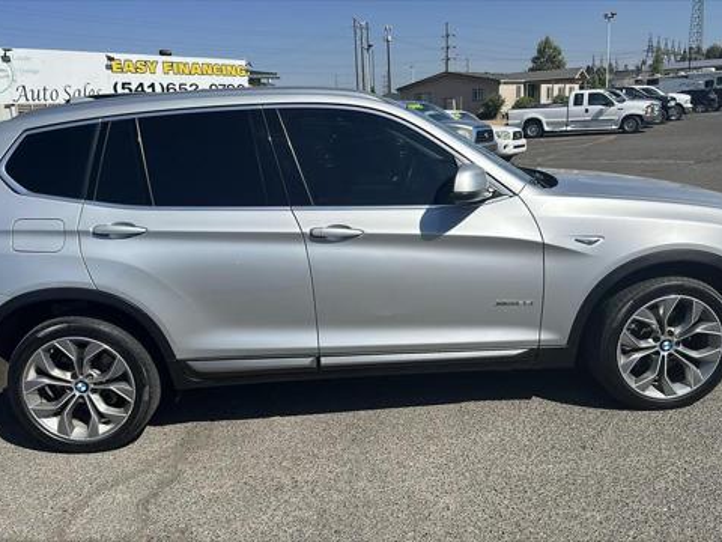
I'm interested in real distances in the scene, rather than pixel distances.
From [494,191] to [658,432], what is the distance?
59.4 inches

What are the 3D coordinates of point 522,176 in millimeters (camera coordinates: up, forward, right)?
(515, 3669, 886)

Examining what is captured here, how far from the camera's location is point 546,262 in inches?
136

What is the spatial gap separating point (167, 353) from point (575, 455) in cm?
214

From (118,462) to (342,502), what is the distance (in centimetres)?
127

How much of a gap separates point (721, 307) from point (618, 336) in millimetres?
583

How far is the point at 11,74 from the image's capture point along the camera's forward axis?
15.3 metres

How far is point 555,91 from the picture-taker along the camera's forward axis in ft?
230

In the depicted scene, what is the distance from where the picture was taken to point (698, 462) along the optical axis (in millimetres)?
3186

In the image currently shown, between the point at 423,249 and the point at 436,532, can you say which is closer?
the point at 436,532

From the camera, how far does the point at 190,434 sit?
374cm

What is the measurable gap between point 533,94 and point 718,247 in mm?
68615

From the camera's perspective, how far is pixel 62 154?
3467 mm

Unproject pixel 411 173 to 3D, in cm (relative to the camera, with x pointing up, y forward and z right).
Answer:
(50, 347, 26)

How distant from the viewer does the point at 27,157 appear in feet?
11.4

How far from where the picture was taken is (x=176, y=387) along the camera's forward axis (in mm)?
3610

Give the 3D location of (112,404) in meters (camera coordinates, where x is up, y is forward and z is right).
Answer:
(-0.72, 3.59, -1.35)

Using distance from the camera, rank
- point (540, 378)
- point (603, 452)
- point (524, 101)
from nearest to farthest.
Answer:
point (603, 452), point (540, 378), point (524, 101)

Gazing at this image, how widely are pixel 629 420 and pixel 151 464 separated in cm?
255

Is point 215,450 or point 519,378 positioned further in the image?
point 519,378

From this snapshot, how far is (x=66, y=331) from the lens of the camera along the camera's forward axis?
135 inches

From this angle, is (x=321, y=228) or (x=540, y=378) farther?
(x=540, y=378)

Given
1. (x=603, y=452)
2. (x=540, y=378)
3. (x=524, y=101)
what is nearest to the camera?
(x=603, y=452)
